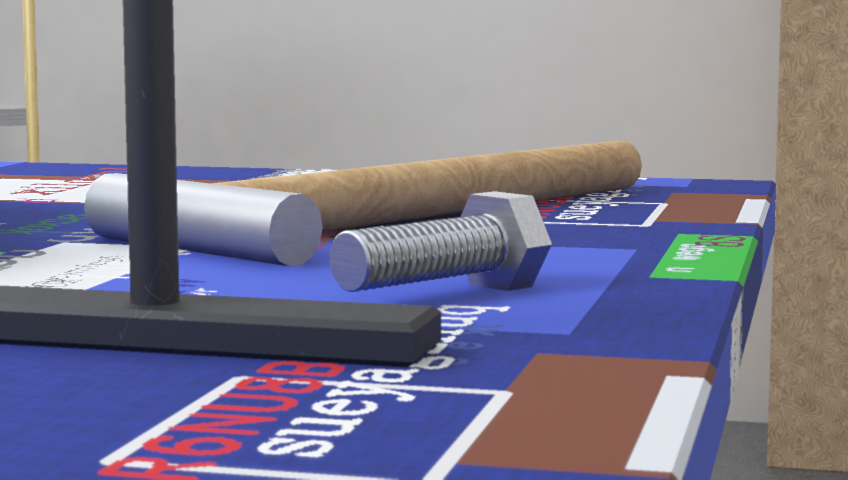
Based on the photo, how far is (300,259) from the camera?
61.1 centimetres

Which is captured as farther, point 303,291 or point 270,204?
point 270,204

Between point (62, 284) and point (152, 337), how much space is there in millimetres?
125

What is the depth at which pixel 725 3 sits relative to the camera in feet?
9.232

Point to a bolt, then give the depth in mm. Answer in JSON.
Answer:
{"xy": [450, 247], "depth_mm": 537}

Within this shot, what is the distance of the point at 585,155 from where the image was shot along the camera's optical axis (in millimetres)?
811

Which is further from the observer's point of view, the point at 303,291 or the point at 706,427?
the point at 303,291

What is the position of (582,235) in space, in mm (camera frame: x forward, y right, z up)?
(689, 66, 2)

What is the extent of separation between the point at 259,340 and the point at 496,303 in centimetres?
11.0

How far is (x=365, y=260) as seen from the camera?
51.3 centimetres

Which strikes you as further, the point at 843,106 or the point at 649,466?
the point at 843,106

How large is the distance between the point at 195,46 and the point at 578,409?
2.702 m

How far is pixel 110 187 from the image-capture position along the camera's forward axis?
0.664m

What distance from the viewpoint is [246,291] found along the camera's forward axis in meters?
0.556

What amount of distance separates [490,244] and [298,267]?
0.089 metres

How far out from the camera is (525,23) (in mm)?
2892

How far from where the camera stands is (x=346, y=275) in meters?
0.520

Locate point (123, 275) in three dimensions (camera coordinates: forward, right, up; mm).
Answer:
(589, -106, -13)
